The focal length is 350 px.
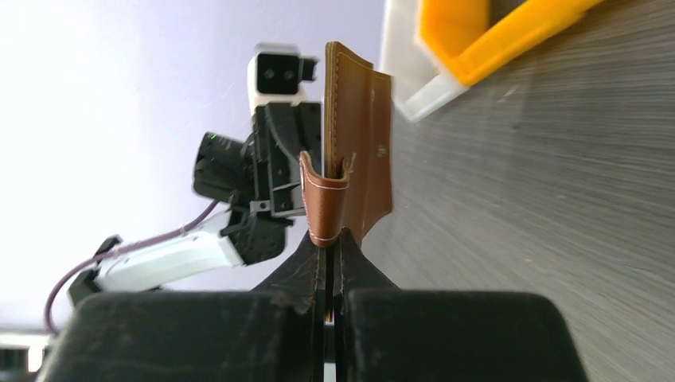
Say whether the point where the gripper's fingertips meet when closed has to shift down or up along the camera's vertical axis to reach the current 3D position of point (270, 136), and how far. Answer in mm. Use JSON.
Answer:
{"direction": "up", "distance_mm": 65}

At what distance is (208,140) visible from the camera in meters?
0.363

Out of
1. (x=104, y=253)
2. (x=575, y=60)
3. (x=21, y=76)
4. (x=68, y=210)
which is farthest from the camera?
(x=68, y=210)

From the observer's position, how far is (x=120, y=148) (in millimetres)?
723

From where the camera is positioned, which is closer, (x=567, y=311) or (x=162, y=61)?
(x=567, y=311)

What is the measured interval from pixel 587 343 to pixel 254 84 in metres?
0.314

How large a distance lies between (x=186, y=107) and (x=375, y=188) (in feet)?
2.225

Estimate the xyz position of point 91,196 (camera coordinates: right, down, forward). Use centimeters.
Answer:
(-54.0, 1.0, 74.1)

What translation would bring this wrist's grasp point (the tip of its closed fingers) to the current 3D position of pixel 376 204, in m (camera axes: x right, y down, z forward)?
(0.020, -0.011, 0.012)

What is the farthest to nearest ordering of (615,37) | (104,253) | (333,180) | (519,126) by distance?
(104,253) → (519,126) → (615,37) → (333,180)

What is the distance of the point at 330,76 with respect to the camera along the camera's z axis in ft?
0.393

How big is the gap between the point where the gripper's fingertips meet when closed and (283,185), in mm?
148

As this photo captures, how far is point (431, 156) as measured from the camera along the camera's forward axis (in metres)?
0.435

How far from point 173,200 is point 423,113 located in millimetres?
609

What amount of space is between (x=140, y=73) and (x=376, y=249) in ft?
1.921

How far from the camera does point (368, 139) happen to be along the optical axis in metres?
0.151

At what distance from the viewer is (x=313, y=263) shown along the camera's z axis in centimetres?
9.8

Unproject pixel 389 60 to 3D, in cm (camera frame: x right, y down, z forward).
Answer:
(6.2, -16.2, 42.4)

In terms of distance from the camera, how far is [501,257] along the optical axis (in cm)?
28.6

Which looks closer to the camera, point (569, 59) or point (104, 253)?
point (569, 59)

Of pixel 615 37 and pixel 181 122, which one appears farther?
pixel 181 122

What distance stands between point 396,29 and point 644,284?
362 mm

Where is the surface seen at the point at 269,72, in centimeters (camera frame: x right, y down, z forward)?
(-6.3, -10.9, 31.1)

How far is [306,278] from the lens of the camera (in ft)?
0.279

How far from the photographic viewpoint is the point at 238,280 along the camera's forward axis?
2.790ft

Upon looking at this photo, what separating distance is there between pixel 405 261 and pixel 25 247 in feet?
2.726

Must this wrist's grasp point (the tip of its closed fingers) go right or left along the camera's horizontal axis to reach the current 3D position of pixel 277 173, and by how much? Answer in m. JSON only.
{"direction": "left", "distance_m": 0.049}
